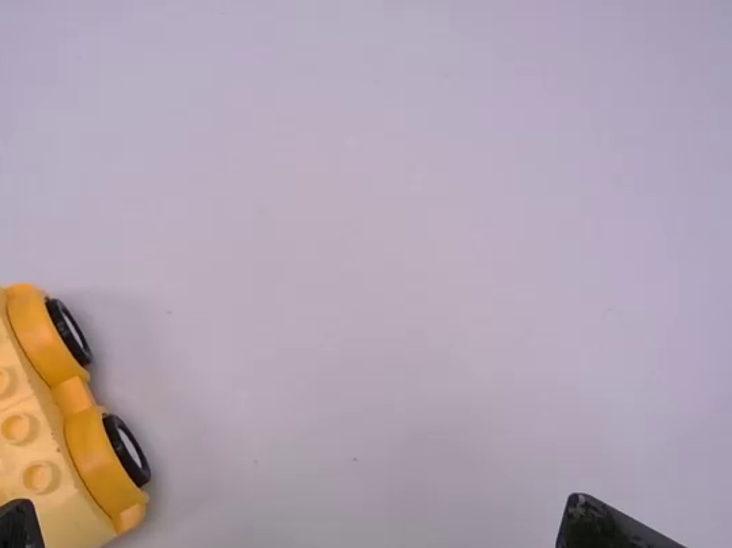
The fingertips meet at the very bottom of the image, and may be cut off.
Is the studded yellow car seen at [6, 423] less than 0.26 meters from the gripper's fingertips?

yes

